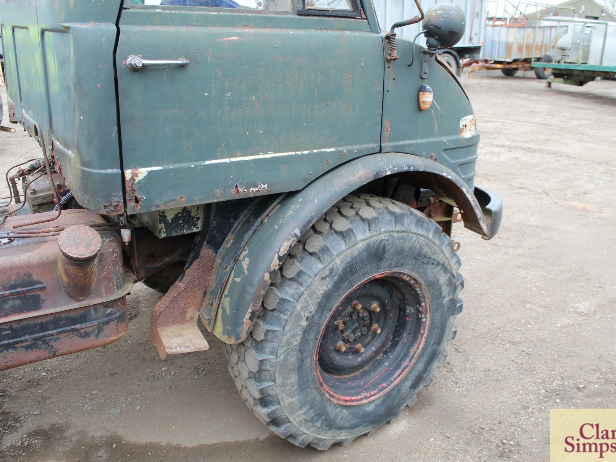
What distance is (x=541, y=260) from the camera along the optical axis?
4.57m

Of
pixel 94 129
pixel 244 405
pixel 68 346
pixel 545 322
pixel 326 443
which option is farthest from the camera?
pixel 545 322

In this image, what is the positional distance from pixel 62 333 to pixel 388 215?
1.38m

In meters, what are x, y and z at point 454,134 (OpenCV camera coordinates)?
(0.74, -0.49, 2.69)

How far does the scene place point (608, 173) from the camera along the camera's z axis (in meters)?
7.26

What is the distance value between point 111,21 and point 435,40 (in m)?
1.35

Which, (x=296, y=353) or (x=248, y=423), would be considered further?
(x=248, y=423)

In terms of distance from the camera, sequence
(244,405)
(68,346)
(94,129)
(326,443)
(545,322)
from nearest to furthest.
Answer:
(94,129) < (68,346) < (326,443) < (244,405) < (545,322)

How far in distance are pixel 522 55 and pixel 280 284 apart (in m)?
18.8

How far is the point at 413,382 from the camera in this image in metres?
2.65

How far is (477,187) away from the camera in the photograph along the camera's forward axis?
3.36 metres

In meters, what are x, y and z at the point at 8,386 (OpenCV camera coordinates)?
(-1.64, 0.85, 2.94)

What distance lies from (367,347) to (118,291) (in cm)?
122

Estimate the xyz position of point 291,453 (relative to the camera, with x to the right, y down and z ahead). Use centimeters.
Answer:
(-8, 104, 250)

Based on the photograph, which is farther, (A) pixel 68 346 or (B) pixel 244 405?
(B) pixel 244 405

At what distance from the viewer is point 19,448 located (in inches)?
98.5

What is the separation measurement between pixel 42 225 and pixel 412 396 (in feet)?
6.18

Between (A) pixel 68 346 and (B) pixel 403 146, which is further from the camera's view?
(B) pixel 403 146

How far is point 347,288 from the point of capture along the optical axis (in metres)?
2.26

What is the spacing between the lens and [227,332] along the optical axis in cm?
209

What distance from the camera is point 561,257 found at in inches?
183

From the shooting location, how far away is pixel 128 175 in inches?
70.3

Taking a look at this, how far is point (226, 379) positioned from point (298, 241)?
124 cm
